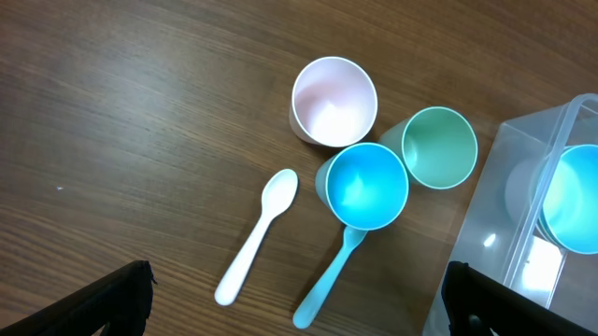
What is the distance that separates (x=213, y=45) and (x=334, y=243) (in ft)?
0.838

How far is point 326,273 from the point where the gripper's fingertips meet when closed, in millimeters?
258

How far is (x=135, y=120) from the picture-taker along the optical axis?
0.310m

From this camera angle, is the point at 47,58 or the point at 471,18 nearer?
the point at 47,58

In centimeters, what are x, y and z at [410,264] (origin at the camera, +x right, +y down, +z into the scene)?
(13.2, 11.4, 35.9)

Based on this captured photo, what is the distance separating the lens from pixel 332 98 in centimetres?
33.5

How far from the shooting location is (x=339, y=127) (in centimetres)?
34.0

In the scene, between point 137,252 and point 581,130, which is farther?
point 581,130

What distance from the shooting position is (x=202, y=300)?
318 mm

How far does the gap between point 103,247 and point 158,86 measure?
0.174 m

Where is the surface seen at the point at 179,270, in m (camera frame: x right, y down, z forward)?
(-0.125, 0.106, 0.315)

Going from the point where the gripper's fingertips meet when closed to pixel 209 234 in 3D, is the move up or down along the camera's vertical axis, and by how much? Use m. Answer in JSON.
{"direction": "down", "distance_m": 0.036}

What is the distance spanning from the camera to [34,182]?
0.293 metres

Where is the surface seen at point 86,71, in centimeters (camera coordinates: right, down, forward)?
(-21.5, -9.9, 30.3)

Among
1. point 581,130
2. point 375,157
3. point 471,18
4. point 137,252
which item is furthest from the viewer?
point 471,18

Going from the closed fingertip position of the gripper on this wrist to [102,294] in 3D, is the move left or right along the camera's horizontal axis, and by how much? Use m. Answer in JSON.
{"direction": "left", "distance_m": 0.046}

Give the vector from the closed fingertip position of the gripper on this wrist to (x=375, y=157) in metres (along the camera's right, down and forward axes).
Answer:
(0.071, -0.045, 0.188)

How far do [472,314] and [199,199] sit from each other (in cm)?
28.4

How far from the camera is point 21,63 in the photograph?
0.294 metres

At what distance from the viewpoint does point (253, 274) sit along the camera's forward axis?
1.075ft

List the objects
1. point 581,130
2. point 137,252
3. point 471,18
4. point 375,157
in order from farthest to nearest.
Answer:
point 471,18 → point 581,130 → point 137,252 → point 375,157

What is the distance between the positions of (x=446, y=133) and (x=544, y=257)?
0.240 meters

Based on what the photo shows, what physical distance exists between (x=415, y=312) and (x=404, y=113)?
238 mm

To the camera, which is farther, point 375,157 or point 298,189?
point 298,189

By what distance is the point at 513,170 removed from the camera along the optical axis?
0.327 meters

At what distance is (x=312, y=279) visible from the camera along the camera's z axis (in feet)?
1.111

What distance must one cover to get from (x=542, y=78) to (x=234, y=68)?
39.7 cm
